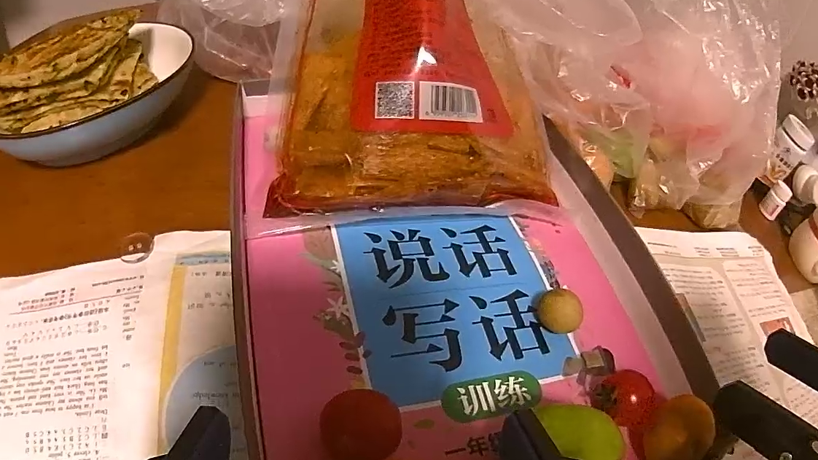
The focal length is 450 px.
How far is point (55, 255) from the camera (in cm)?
22.1
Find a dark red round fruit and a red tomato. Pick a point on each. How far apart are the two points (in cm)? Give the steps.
Dark red round fruit: pixel (361, 426), depth ≈ 15.9 cm
Red tomato: pixel (628, 396), depth ≈ 18.1 cm
Gap across the image ≈ 12.3 cm
Depth gap = 18.1 - 15.9 = 2.2 cm
Straight-line distance = √(gap across the image² + depth gap²) = √(12.3² + 2.2²) = 12.5 cm
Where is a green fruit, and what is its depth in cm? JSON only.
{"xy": [583, 433], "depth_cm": 14.8}
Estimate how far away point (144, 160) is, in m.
0.278
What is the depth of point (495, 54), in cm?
26.0
